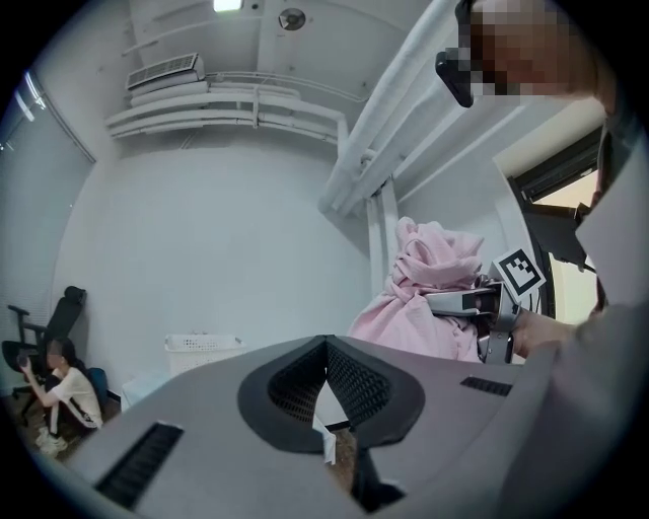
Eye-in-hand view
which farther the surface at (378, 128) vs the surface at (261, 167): surface at (261, 167)
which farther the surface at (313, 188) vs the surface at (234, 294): surface at (313, 188)
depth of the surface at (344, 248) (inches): 52.0
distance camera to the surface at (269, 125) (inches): 42.4
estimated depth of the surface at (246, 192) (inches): 45.8
